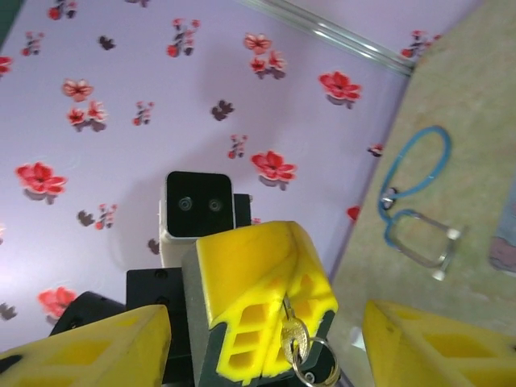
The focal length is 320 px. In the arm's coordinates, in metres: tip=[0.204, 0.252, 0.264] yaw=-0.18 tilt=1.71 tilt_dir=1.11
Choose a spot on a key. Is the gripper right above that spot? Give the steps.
Key: at (293, 332)
Going straight down, the gripper lands: right of the image
Error right in the image ≈ -0.007 m
Error up in the image ≈ 0.011 m
Image right, in the arm's axes = (cos(yaw), sin(yaw)) = (cos(-0.18), sin(-0.18)) = (0.984, -0.179)
Image up, in the arm's axes = (-sin(yaw), cos(yaw)) = (0.179, 0.984)
Move = error right * image right + error up * image up = -0.007 * (0.984, -0.179) + 0.011 * (0.179, 0.984) = (-0.005, 0.012) m
Goal = tip + move = (0.204, 0.252) + (-0.005, 0.012) = (0.199, 0.264) m
Distance to move = sqrt((-0.005)^2 + 0.012^2) = 0.013 m
Lined up (within 0.02 m)? 0.013 < 0.02, so yes
